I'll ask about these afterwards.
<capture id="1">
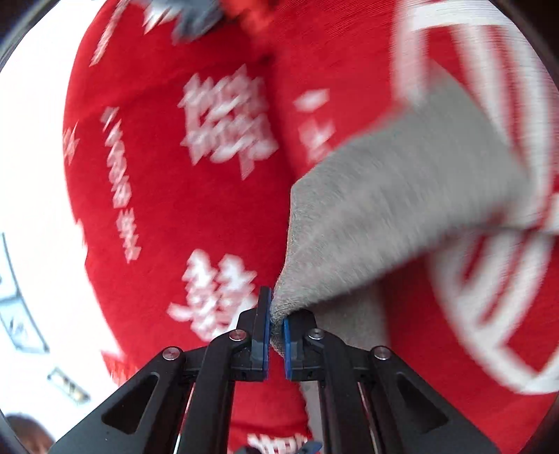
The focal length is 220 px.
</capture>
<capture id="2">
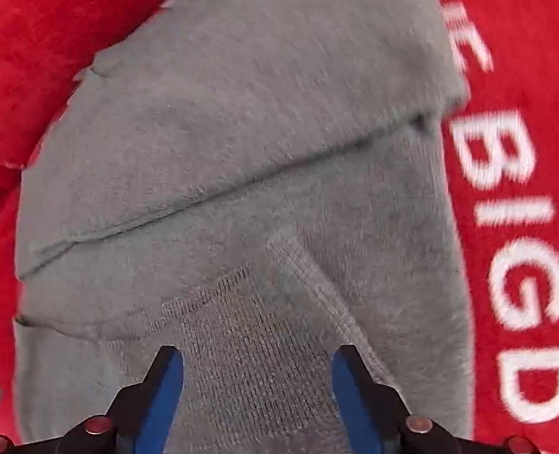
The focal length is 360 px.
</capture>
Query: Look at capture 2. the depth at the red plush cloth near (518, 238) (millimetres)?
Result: 128
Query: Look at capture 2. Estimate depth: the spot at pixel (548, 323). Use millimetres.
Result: 114
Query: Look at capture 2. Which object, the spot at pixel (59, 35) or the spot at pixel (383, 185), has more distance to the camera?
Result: spot at pixel (59, 35)
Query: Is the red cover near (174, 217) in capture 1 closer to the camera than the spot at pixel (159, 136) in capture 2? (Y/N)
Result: N
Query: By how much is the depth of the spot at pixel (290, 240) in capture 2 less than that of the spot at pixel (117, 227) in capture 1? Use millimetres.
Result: 165
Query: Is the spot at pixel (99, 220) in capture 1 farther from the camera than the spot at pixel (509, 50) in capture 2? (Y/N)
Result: Y
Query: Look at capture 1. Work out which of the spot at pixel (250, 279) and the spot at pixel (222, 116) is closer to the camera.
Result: spot at pixel (222, 116)
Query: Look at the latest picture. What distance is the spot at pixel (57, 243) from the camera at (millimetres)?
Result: 311
